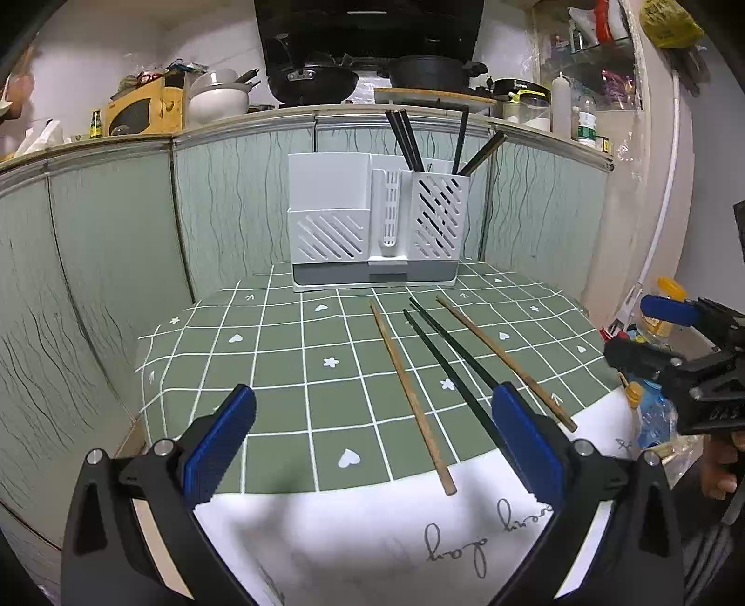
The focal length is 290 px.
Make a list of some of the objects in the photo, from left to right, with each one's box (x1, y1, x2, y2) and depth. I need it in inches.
white bowl: [188, 88, 249, 125]; 21.3 in
black cooking pot: [267, 62, 359, 105]; 27.2 in
brown wooden chopstick: [370, 301, 457, 496]; 6.2 in
wooden cutting board: [374, 88, 500, 113]; 29.0 in
black cooking pot: [377, 55, 488, 92]; 26.8 in
black chopstick: [385, 110, 415, 171]; 11.5 in
black chopstick: [403, 310, 505, 449]; 7.9 in
black chopstick: [409, 297, 499, 390]; 9.3 in
brown wooden chopstick: [436, 296, 578, 432]; 8.0 in
black chopstick: [457, 131, 507, 176]; 11.7 in
white plastic bottle: [551, 73, 572, 139]; 22.5 in

